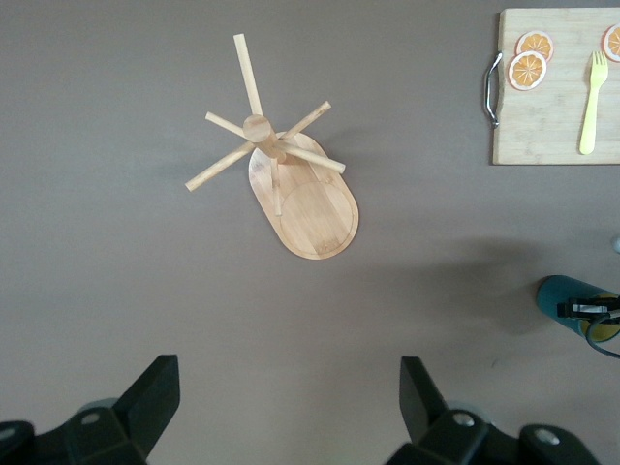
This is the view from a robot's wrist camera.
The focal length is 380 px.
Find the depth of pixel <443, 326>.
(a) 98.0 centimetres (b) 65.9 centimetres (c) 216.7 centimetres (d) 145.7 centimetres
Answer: b
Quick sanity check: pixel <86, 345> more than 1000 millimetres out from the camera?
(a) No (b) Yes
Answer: a
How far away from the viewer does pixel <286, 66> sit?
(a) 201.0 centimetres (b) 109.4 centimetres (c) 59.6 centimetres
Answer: c
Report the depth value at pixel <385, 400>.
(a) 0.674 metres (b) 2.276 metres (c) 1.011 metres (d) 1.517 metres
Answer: a
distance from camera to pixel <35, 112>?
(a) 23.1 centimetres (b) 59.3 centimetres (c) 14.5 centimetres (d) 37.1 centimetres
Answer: b
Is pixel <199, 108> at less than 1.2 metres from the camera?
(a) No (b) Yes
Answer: b
